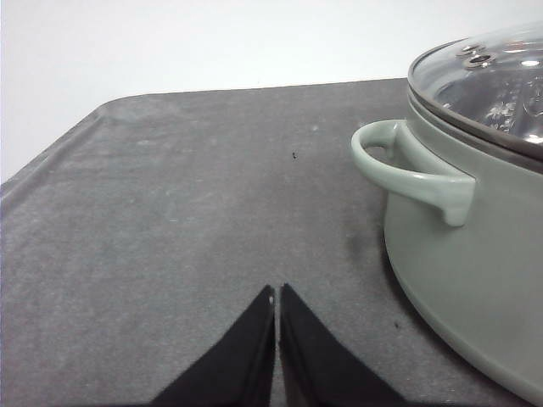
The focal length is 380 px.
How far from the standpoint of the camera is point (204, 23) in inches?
26.16

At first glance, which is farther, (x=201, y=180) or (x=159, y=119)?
(x=159, y=119)

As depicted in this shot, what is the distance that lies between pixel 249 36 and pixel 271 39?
3.7cm

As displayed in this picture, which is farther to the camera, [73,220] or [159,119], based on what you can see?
[159,119]

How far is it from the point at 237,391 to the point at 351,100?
1.998 ft

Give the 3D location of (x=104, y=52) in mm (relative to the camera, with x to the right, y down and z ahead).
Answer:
(-319, -271, 695)

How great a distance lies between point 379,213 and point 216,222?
0.155 metres

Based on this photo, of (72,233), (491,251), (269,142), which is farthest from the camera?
(269,142)

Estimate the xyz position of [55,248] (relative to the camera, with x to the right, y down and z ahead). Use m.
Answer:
(-0.208, 0.042, 0.356)

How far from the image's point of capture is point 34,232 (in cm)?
37.9

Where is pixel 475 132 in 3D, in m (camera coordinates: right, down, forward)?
(0.079, -0.029, 0.159)

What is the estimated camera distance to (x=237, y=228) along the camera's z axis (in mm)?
361

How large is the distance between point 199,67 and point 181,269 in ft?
1.620

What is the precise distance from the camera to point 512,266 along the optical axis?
0.164 meters

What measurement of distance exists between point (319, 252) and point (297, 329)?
9.08 inches

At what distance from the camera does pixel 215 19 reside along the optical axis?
66.1 cm

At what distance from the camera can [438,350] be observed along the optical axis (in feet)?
0.783

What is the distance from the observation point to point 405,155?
209mm

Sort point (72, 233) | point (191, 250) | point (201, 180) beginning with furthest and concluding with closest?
point (201, 180)
point (72, 233)
point (191, 250)

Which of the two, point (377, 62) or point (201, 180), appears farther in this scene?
point (377, 62)

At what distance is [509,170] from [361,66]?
59.7cm

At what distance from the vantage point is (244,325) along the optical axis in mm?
99

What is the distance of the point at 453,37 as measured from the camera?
2.190 ft
